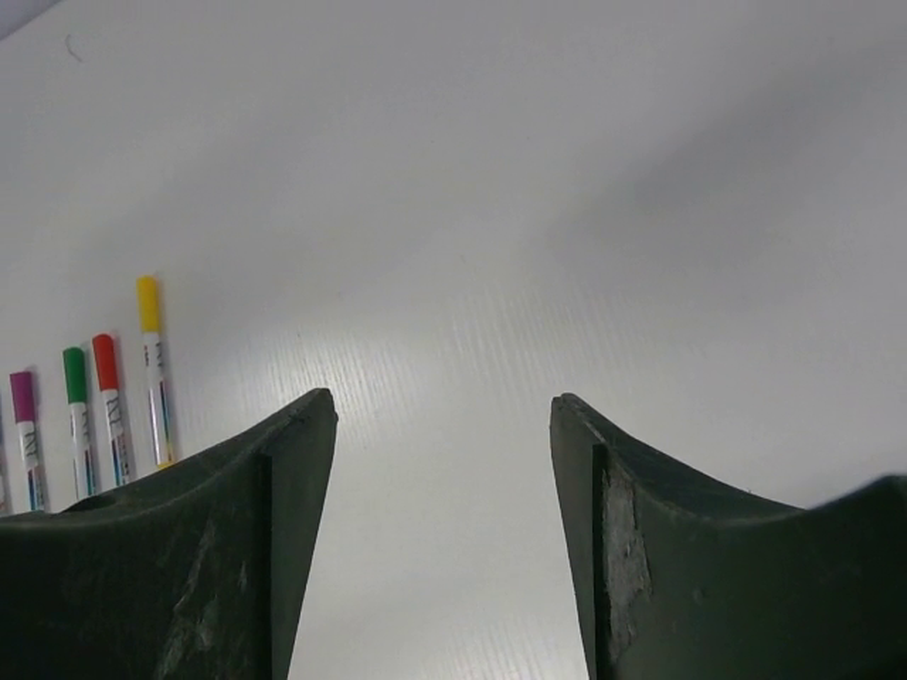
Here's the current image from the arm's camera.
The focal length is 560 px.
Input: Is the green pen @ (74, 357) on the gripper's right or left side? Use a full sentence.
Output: In this image, the green pen @ (74, 357) sits on the gripper's left.
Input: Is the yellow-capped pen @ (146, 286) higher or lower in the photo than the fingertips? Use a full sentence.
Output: The yellow-capped pen @ (146, 286) is higher in the photo.
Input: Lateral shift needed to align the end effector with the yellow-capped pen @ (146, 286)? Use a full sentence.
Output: The lateral offset of the yellow-capped pen @ (146, 286) from the gripper fingertips is 0.226 m to the left.
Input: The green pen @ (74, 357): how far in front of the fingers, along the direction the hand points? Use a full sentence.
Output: Depth-wise, along the approach, the green pen @ (74, 357) lies in front of the fingers by 0.161 m.
